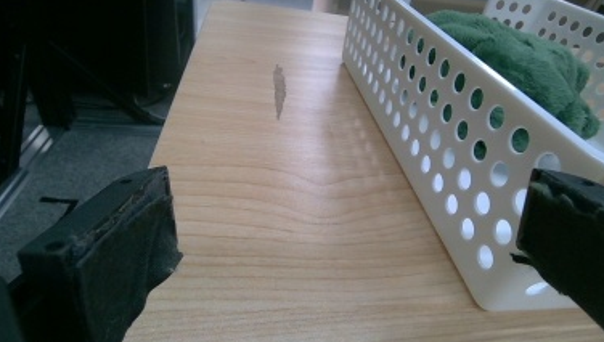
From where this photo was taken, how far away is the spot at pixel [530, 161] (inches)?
4.1 inches.

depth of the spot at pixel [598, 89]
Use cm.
28.2 centimeters.

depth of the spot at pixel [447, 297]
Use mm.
147 millimeters.

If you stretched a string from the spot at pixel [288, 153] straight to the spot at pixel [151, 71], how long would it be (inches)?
47.2 inches.

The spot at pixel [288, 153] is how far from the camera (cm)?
21.0 centimeters.

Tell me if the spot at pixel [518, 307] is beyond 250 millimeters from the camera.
No.

